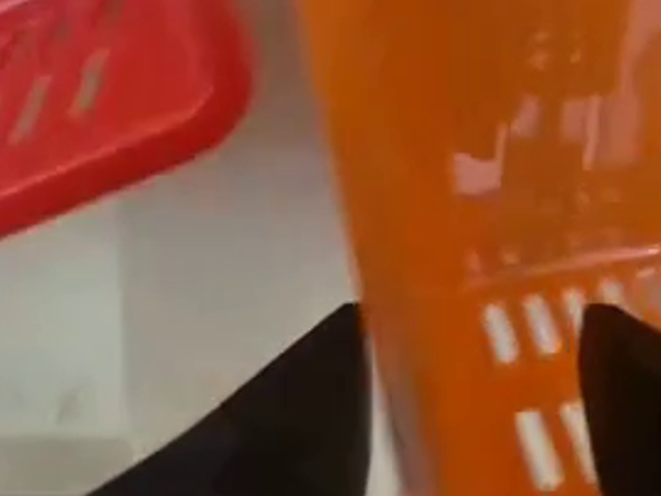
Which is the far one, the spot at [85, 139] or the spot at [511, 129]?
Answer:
The spot at [511, 129] sits farther back.
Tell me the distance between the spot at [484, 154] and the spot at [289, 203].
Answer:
Around 3.5cm, point to point.
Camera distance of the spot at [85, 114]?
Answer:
Maybe 9.3cm.
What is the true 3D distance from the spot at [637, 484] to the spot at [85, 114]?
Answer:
They're about 7.3cm apart.
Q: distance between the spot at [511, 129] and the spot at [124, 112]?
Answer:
About 6.9cm, straight-line.
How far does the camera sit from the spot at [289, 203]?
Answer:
Somewhere near 14.2cm.
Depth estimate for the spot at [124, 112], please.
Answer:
Somewhere near 9.0cm.
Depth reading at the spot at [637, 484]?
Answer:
8.2cm, roughly.
